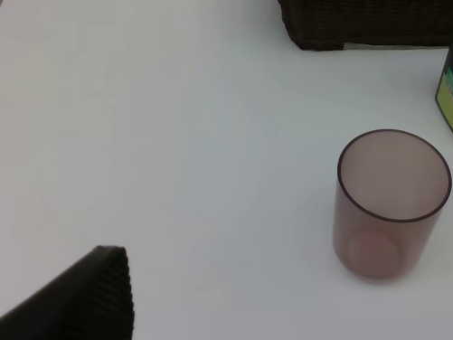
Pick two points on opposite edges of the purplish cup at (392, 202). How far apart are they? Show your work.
Physical span ≈ 10.2 cm
Edge pixels: (387, 280), (397, 130)
Apparent span = √((397 − 387)² + (280 − 130)²) = 150 px
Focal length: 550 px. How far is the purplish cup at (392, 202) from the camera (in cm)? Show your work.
Depth = focal length × physical span ÷ apparent span = 550 × 10.2 ÷ 150 = 37.4 cm
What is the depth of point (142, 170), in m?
0.437
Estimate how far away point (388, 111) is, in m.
0.487
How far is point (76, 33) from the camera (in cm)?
54.4
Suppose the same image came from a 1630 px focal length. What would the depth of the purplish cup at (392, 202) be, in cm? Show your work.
Depth = focal length × physical span ÷ apparent span = 1630 × 10.2 ÷ 150 = 110.8 cm
